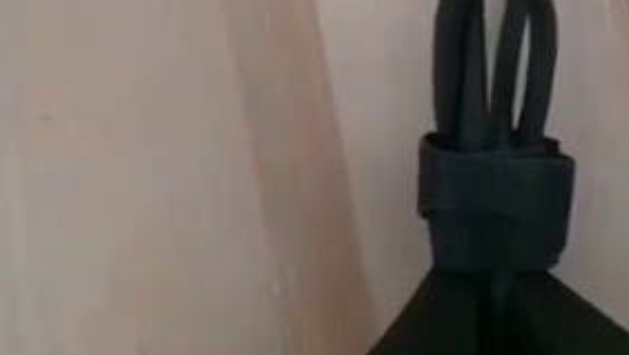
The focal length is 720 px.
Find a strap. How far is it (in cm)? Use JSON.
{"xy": [491, 188], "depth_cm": 9.9}
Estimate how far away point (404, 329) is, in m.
0.081
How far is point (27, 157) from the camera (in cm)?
11.0
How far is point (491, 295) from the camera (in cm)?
9.4
